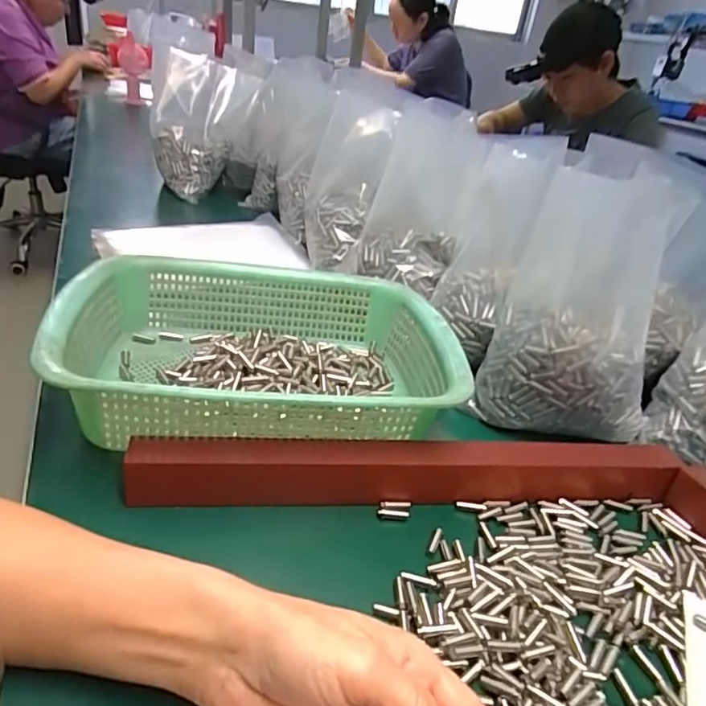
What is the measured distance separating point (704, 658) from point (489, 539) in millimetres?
130

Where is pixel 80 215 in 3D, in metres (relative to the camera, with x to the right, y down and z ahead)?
(-0.385, -0.195, 0.773)

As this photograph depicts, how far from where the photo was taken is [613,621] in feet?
1.056

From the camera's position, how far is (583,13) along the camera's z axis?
4.075 feet

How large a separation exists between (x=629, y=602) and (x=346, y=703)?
0.698 ft

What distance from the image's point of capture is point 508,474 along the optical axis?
393 mm

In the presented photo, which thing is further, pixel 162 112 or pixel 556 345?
pixel 162 112

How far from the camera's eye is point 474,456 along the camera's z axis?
0.387 meters

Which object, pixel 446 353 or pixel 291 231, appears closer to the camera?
pixel 446 353

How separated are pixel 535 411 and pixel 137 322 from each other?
363mm

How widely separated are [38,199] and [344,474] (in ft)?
8.331

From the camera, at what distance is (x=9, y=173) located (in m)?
2.069

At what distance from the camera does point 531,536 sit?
0.374 m

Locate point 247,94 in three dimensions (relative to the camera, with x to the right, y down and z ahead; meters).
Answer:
(-0.185, -0.452, 0.955)

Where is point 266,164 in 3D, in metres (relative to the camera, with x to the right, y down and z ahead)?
(-0.141, -0.307, 0.890)

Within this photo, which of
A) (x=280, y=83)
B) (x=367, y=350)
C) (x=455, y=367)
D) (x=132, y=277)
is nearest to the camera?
(x=455, y=367)

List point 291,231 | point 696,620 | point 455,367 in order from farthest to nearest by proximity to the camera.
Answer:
point 291,231
point 455,367
point 696,620

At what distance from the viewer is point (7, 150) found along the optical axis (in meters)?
2.012

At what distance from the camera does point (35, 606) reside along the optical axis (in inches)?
9.39

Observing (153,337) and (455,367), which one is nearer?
(455,367)

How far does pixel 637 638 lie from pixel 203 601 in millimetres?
250

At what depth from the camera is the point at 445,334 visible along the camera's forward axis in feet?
1.494

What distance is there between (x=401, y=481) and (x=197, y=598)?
0.177 meters
